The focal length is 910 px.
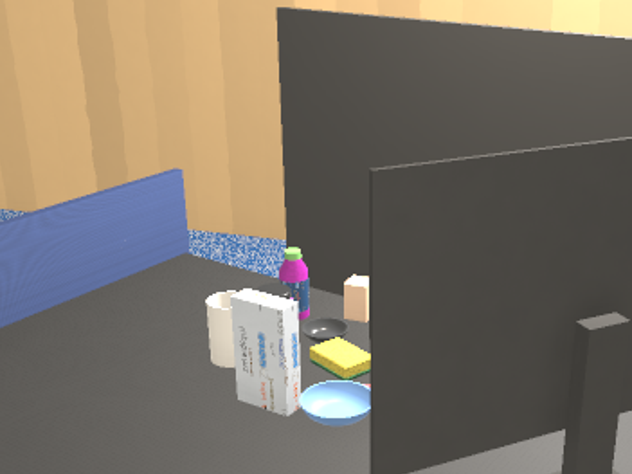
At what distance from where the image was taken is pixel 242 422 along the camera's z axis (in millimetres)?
1322

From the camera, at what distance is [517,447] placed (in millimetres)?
1230

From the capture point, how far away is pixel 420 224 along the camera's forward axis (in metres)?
0.854

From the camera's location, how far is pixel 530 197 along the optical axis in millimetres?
892

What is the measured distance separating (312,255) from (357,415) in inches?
39.55

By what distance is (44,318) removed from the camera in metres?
1.690

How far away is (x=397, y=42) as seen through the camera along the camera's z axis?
6.339 ft

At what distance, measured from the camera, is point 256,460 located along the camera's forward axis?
4.030ft

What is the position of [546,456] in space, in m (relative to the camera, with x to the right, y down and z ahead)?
(0.316, 0.301, 1.206)

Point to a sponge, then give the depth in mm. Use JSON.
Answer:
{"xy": [341, 359], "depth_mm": 1440}

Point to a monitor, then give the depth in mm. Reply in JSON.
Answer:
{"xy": [568, 316], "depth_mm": 960}

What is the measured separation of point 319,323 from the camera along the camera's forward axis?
1.598 metres

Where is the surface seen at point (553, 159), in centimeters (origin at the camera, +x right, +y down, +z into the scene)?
(23.6, -7.7, 88.8)
